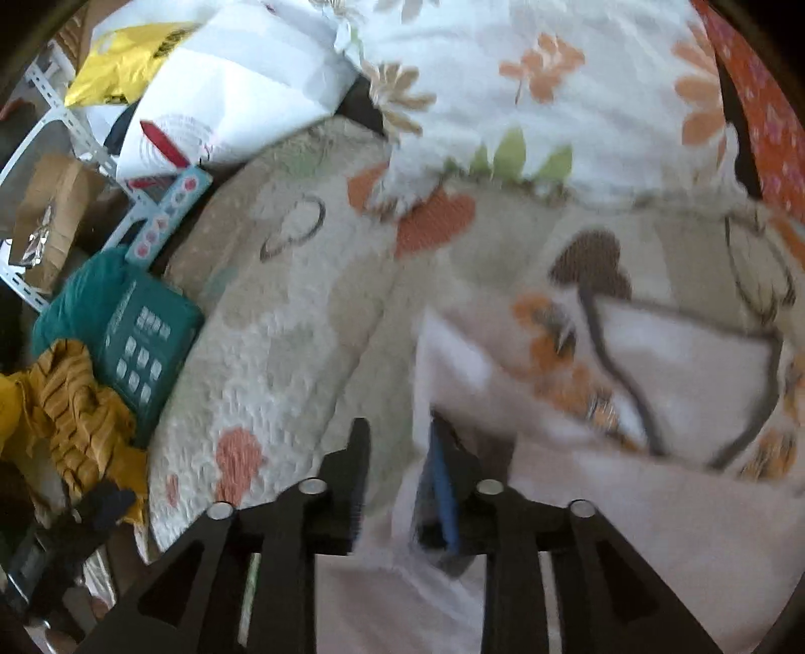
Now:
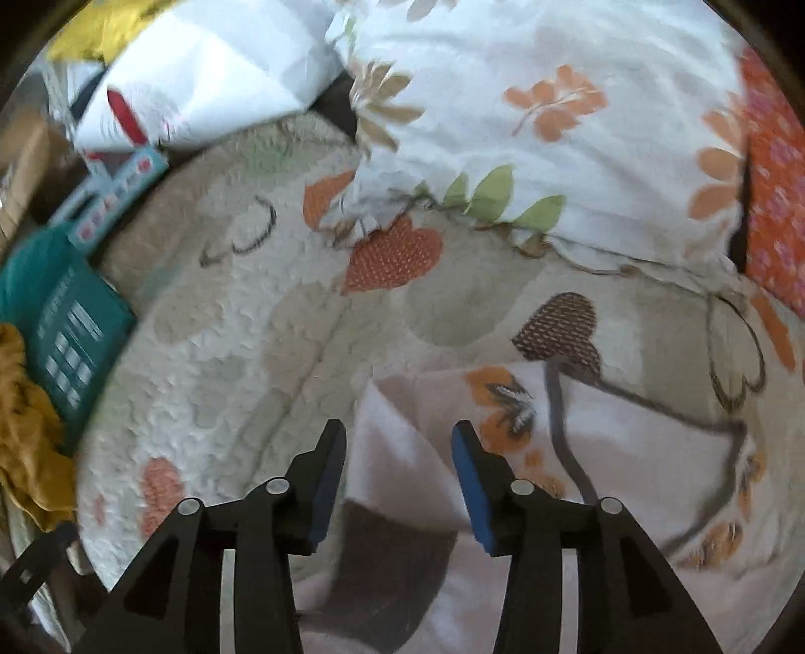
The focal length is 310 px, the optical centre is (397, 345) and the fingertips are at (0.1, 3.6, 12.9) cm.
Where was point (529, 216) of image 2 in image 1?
[544, 169]
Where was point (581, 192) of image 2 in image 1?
[584, 139]
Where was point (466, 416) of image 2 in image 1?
[514, 340]
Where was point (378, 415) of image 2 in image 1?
[439, 340]
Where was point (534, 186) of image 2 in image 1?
[543, 143]
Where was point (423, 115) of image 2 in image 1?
[437, 100]
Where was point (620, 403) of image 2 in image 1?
[653, 318]
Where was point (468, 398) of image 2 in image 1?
[515, 325]
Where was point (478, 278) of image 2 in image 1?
[511, 228]
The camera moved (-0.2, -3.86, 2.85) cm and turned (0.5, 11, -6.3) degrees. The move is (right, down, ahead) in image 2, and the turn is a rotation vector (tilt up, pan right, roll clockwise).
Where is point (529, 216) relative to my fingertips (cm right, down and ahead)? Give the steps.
Same point in image 1: (544, 169)
Lens distortion: too large to triangulate
Estimated depth ~ 22.2 cm
Right of the camera ~ 10.8 cm
Down from the camera ~ -10.6 cm
Offset = (right, down, depth) - fingertips = (10.8, -10.6, 22.2) - (0.1, 3.6, 12.9) = (10.7, -14.2, 9.3) cm
Between the fingers? no
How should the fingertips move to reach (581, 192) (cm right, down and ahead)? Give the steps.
Same point in image 1: (584, 139)
Lens distortion: too large to triangulate
Estimated depth ~ 18.5 cm
Right of the camera ~ 14.1 cm
Down from the camera ~ -11.7 cm
Offset = (right, down, depth) - fingertips = (14.1, -11.7, 18.5) - (0.1, 3.6, 12.9) = (14.0, -15.3, 5.6) cm
Between the fingers? no
